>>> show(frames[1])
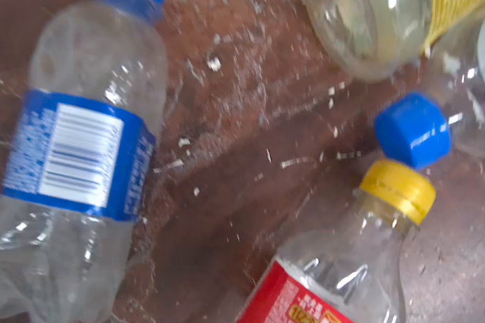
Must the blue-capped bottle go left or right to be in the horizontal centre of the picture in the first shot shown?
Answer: right
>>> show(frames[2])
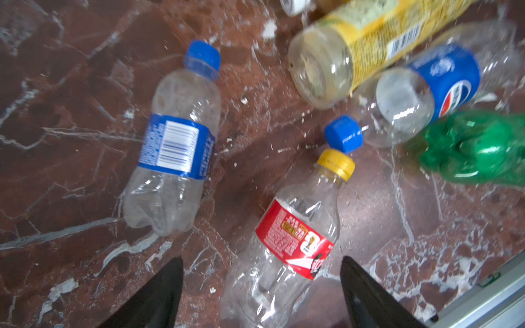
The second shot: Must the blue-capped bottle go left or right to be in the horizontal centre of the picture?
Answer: right
